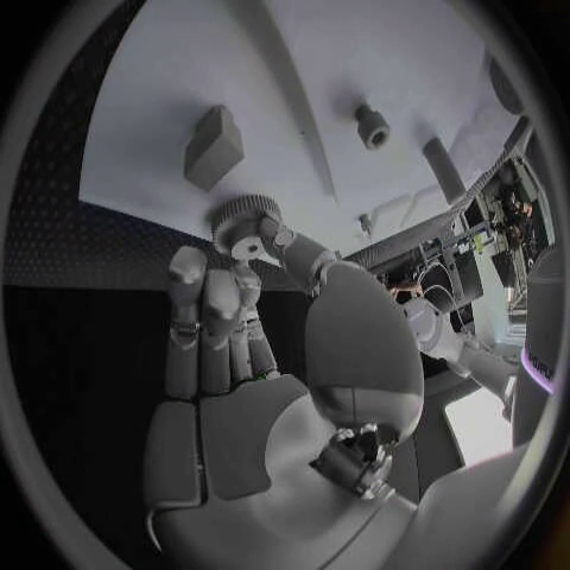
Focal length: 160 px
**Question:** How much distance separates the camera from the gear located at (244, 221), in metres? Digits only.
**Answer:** 0.115

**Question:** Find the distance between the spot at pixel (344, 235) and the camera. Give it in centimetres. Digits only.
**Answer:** 22.9

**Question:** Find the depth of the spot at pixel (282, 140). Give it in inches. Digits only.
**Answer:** 3.0

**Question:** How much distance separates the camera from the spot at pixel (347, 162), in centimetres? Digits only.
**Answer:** 8.5

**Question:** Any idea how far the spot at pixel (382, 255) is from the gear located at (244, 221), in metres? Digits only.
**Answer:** 0.552

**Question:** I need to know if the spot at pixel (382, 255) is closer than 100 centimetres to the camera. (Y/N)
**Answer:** Y

